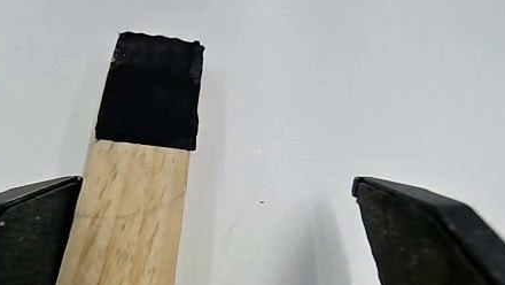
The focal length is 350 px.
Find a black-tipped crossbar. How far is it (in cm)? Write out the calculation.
Pixel: (129, 247)
Endpoints: (73, 223), (178, 245)
Apparent span = sqrt((178 - 73)^2 + (245 - 223)^2) = 107 px
Physical span: about 2.6 cm
Depth = focal length * physical span / apparent span = 350 * 2.6 / 107 = 8.5 cm
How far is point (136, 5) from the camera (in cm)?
13.6
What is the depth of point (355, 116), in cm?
13.0
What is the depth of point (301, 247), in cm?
10.9
